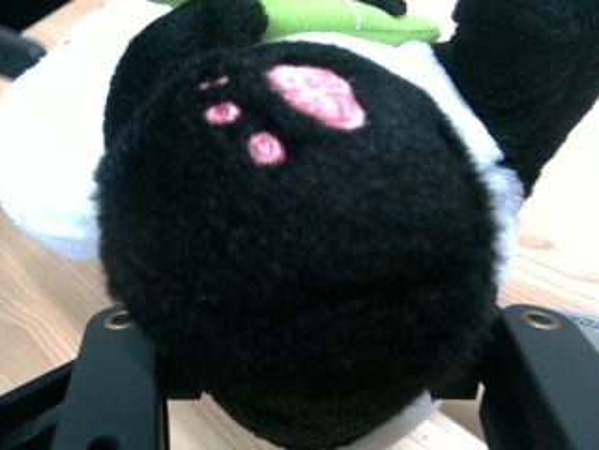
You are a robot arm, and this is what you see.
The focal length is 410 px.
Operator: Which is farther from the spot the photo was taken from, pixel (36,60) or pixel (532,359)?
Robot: Pixel (36,60)
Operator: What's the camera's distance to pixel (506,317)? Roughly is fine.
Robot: 0.08 m
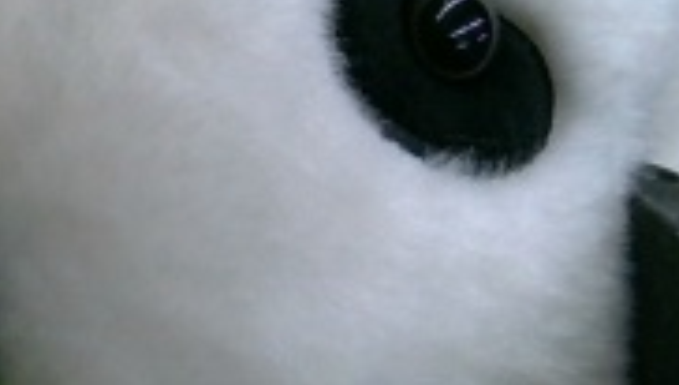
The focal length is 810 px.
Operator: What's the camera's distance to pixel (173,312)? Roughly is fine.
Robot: 0.07 m
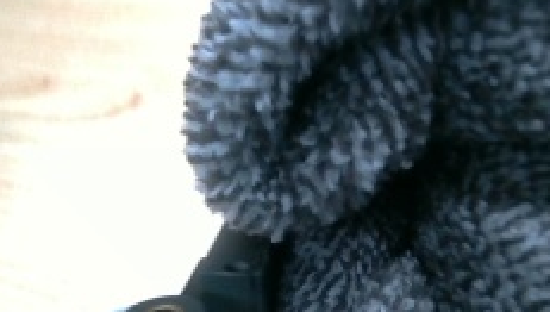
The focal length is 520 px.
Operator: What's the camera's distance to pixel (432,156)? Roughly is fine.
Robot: 0.07 m
